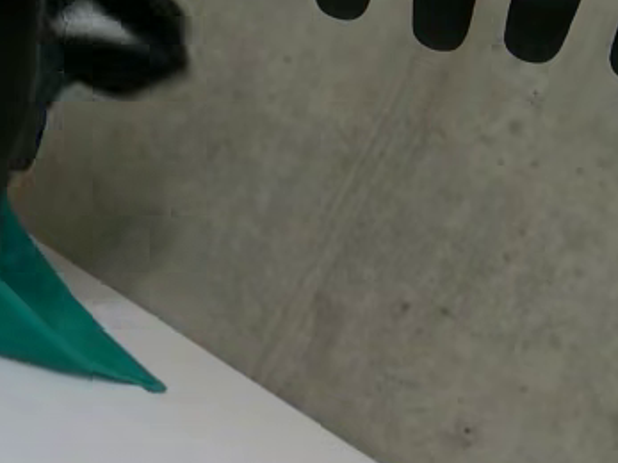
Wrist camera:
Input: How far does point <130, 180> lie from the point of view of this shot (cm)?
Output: 82.1 centimeters.
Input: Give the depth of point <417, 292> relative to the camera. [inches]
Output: 27.4 inches.
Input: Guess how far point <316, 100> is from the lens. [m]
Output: 0.745 meters.
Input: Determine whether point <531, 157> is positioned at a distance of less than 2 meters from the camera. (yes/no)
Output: Yes.
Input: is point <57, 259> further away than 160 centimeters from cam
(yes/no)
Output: No.
